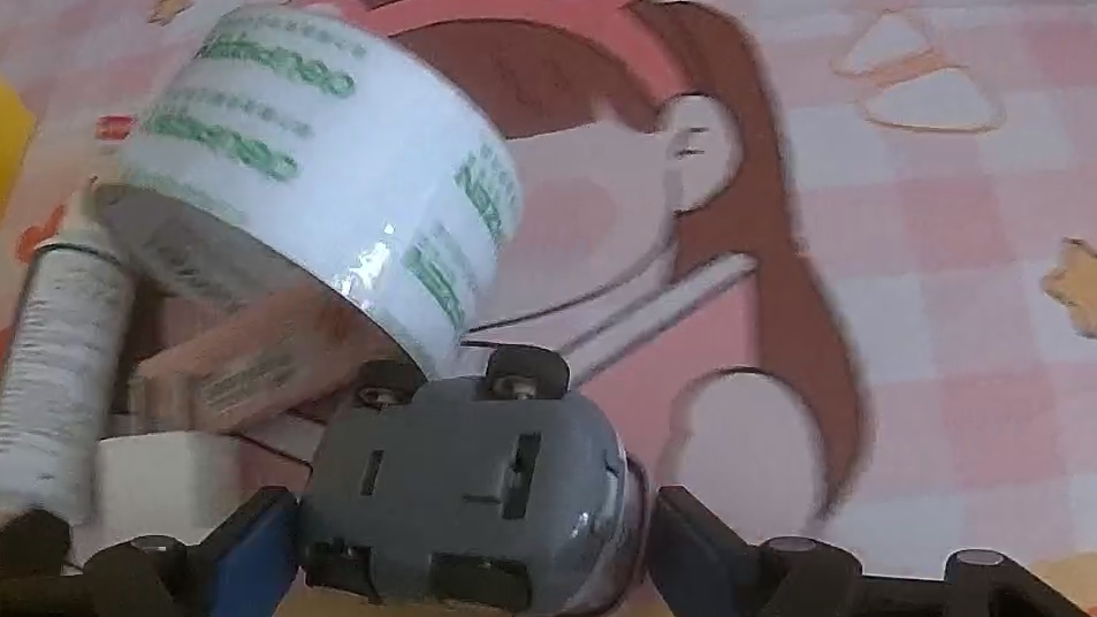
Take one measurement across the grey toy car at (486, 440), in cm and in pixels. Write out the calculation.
True span ≈ 4.0 cm
Edges: (461, 604), (501, 345)
Apparent span = sqrt((501 - 461)^2 + (604 - 345)^2) = 262 px
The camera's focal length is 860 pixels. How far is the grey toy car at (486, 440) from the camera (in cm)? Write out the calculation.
Depth = focal length * true span / apparent span = 860 * 4.0 / 262 = 13.1 cm
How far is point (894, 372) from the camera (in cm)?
16.9
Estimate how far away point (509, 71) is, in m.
0.245
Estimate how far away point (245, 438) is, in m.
0.206
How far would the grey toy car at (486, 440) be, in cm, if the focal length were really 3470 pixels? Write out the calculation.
Depth = focal length * true span / apparent span = 3470 * 4.0 / 262 = 53.0 cm
